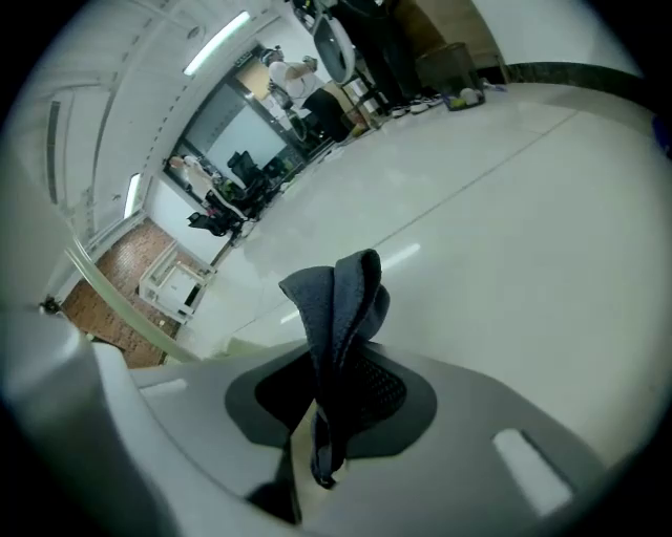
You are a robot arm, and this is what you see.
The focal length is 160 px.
(1) what depth is the spot at pixel 272,217 at
Round it.
Solution: The spot at pixel 272,217 has a depth from the camera of 120 centimetres.
(2) What depth does the camera see the spot at pixel 373,146 at? Round it.
Solution: Seen from the camera, the spot at pixel 373,146 lies at a depth of 70 centimetres.
(3) Depth order question: does the spot at pixel 280,310 come after the spot at pixel 267,272 going away from the camera? (yes/no)
Solution: No
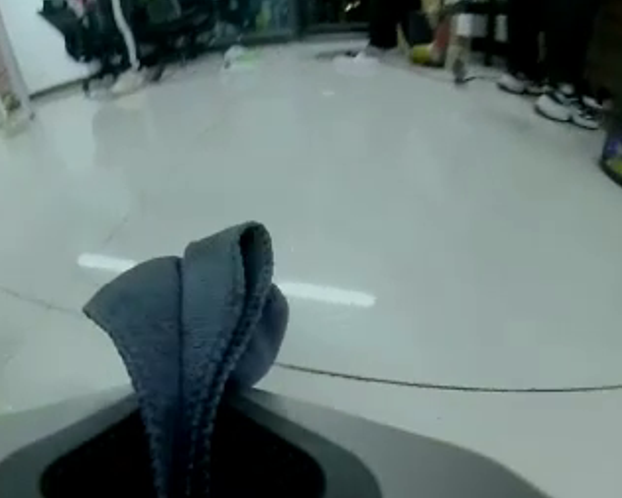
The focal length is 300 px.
(4) what depth is the dark blue cloth at 197,339 at
Round it.
Solution: The dark blue cloth at 197,339 has a depth from the camera of 9 centimetres.
(5) What depth does the camera see the spot at pixel 414,424 at? Round it.
Solution: Seen from the camera, the spot at pixel 414,424 lies at a depth of 22 centimetres.
(6) Depth order question: does the spot at pixel 404,150 come after the spot at pixel 69,209 going away from the camera? (yes/no)
Solution: Yes
